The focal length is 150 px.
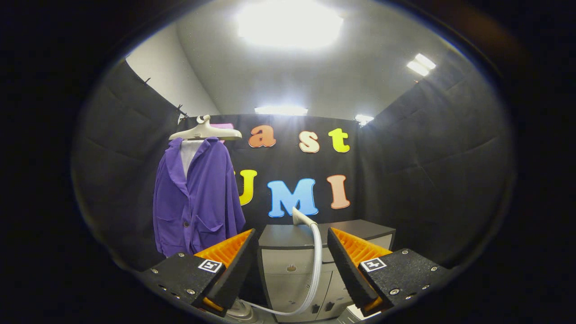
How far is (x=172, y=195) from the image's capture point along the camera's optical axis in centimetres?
41.0

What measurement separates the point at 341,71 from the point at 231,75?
199.2 cm

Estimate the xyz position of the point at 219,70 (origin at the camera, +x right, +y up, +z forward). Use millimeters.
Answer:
(-1323, 1999, 1834)

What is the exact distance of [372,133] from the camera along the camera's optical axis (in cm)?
109.8

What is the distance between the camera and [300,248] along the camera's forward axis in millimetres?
404

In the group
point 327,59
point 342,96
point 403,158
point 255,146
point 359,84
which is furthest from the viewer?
point 342,96

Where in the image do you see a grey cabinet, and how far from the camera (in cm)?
(355, 229), 55.0 cm

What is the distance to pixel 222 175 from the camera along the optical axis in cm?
48.9

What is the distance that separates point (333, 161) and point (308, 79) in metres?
2.079

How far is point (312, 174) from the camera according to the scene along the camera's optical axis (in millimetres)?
1111

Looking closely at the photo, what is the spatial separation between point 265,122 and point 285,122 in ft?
0.611

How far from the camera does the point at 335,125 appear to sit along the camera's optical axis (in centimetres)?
131.7

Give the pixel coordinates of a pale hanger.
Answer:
[204,132]

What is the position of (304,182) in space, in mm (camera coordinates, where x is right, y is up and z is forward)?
(88, -124, 1081)

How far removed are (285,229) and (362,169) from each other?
0.864 m

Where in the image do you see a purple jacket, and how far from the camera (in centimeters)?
[195, 198], 41.9 centimeters

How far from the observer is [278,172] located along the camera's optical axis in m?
1.091

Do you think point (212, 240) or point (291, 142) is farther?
point (291, 142)

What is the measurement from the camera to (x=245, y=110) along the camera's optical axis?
11.214 feet

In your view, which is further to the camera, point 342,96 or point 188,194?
point 342,96
